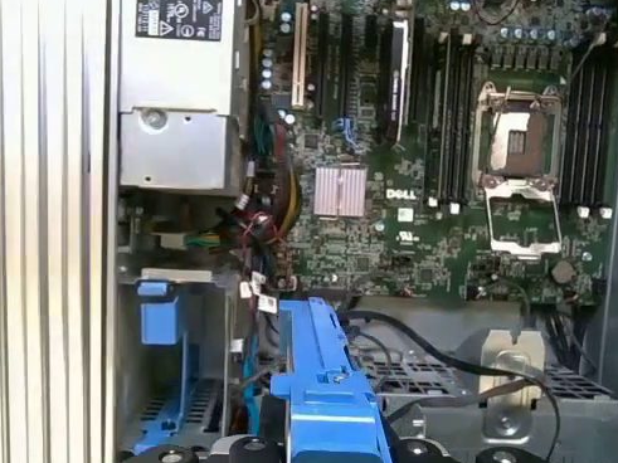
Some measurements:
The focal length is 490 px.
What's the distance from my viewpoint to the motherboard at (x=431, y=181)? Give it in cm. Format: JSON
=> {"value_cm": 44.6}
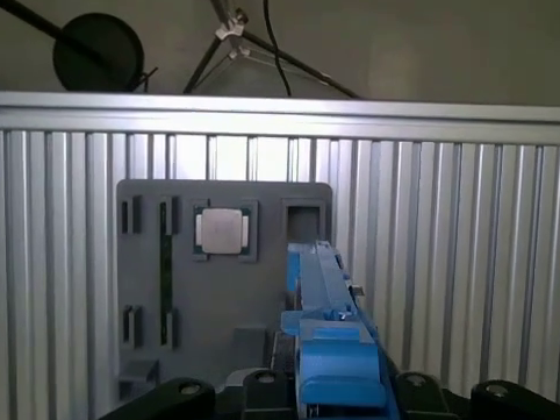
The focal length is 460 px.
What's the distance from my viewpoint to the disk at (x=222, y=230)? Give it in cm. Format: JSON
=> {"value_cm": 42.4}
